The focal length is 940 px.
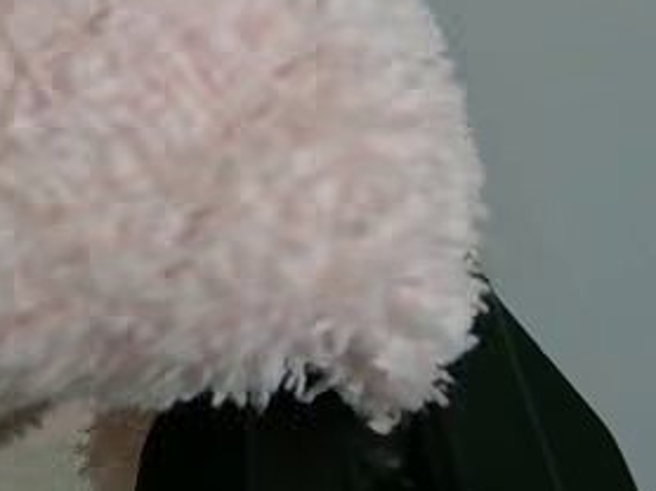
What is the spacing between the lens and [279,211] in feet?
0.202

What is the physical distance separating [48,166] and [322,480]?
2.7 centimetres

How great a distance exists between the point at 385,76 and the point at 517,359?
0.023 m

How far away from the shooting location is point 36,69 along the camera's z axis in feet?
0.194

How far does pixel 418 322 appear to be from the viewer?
0.065m

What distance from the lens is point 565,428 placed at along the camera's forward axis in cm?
6.8

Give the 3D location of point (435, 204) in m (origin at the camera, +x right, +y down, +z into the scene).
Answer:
(0.007, -0.003, 0.067)

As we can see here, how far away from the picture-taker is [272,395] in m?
0.063

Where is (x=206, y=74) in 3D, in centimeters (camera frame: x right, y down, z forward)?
(-0.8, -1.2, 6.2)

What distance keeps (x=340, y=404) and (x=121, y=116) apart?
0.024 meters

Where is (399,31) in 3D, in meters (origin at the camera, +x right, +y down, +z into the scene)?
(0.005, -0.016, 0.070)

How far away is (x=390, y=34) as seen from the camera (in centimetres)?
6.9

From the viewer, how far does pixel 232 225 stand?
61 mm

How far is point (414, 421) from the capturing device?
66 millimetres

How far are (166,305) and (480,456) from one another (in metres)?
0.023

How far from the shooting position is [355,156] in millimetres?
65
